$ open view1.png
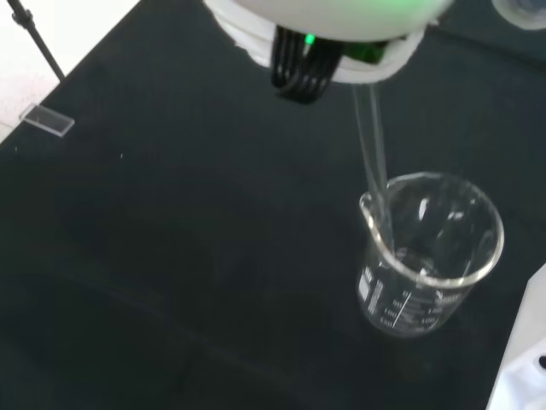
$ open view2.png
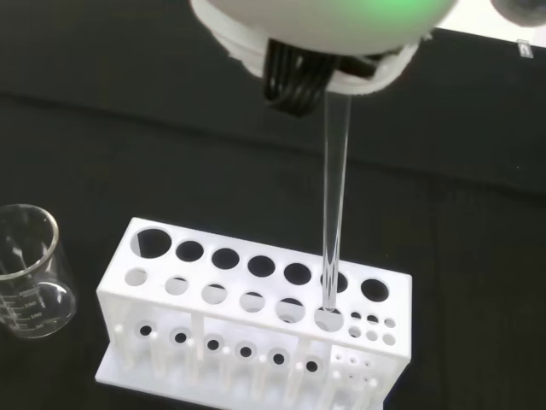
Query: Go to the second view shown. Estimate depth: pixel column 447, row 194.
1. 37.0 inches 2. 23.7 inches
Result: 2
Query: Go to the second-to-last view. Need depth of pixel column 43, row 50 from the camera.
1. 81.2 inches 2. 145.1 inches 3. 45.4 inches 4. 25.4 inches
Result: 3
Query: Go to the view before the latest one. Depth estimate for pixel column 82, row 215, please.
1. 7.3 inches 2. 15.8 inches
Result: 2
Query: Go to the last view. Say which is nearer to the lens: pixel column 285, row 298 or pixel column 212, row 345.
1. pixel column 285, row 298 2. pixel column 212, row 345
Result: 1
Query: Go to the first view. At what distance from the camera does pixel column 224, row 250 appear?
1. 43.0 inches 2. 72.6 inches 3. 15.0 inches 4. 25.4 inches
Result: 3
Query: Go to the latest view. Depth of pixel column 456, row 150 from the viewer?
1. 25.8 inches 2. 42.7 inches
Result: 1
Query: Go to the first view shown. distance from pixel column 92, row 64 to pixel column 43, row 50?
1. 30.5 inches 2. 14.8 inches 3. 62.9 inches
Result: 1
